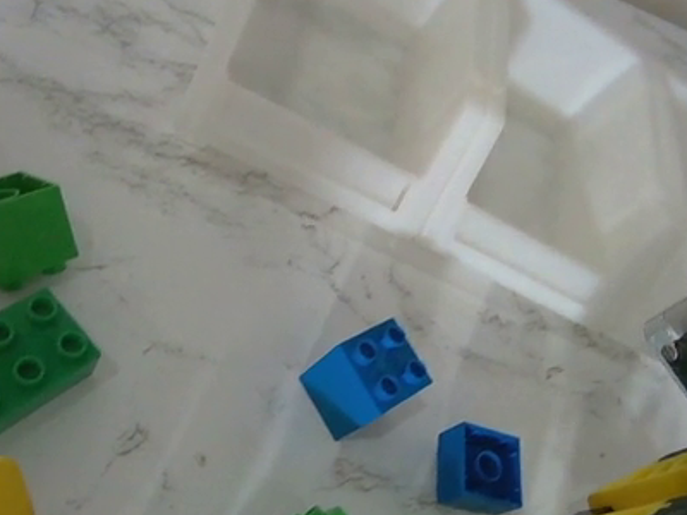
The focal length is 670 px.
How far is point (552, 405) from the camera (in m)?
0.355
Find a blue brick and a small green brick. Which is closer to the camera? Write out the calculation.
Blue brick: pixel (478, 478), depth ≈ 28.6 cm
Small green brick: pixel (9, 220), depth ≈ 22.9 cm
Depths: 22.9 < 28.6
Closer to the camera: small green brick
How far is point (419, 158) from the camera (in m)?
0.322
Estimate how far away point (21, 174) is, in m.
0.252
